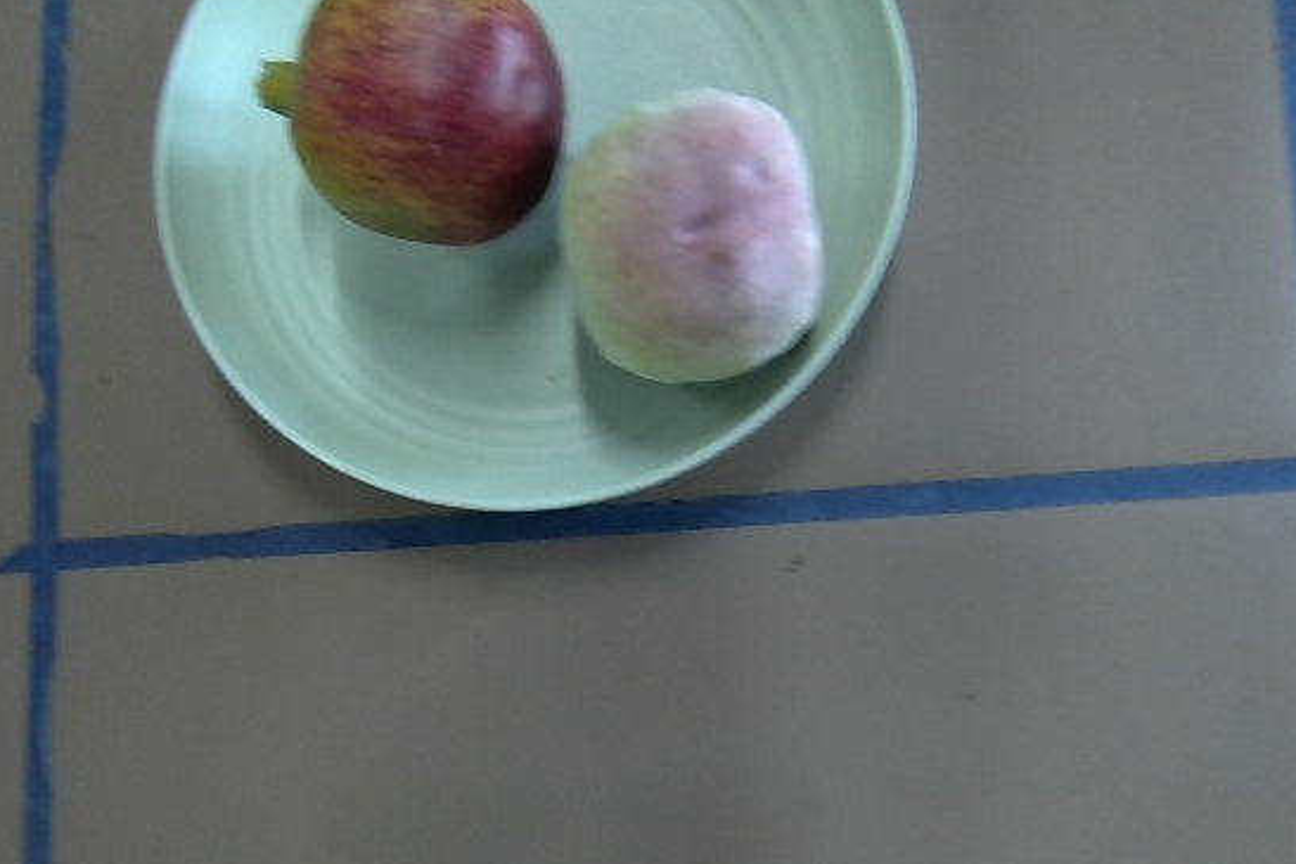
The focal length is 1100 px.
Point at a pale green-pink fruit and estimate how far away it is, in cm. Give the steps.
Pixel: (685, 218)
Edge pixels: (659, 103), (727, 376)
Size in the image = √((727 − 659)² + (376 − 103)²) = 281 px
Physical size ≈ 7.3 cm
Distance from the camera = focal length × physical size / size in the image = 1100 × 7.3 / 281 = 28.6 cm
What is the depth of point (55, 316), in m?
0.372
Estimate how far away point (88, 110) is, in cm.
37.7
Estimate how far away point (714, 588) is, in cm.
34.0
